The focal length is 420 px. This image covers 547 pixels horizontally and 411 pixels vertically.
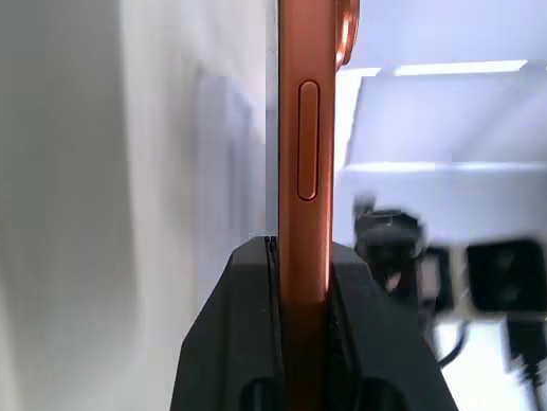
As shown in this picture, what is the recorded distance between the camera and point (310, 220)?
0.07 meters

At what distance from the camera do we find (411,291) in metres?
0.25

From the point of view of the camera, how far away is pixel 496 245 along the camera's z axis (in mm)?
228

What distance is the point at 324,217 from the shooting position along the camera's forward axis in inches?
2.74

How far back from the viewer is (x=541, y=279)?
0.21 meters

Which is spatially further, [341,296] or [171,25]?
[171,25]

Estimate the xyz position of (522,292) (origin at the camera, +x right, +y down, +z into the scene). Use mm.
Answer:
(126, 44, 216)

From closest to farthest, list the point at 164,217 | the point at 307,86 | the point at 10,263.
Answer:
the point at 307,86, the point at 10,263, the point at 164,217

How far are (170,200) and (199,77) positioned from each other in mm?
96

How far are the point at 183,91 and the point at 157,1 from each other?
0.179 feet

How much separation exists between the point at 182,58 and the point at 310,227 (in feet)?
0.70

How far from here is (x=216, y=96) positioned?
0.32 metres

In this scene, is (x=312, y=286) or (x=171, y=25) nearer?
(x=312, y=286)

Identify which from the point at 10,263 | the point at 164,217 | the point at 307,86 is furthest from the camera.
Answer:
the point at 164,217

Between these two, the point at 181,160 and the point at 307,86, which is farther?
the point at 181,160

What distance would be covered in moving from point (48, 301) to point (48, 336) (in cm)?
1.2

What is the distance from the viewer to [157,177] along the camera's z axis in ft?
0.71

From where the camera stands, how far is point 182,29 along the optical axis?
9.83 inches

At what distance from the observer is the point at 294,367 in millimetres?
72

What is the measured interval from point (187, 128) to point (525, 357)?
9.02 inches

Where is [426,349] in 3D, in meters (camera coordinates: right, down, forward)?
(0.023, 0.021, 0.062)

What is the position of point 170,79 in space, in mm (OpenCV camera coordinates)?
(-58, -71, 234)
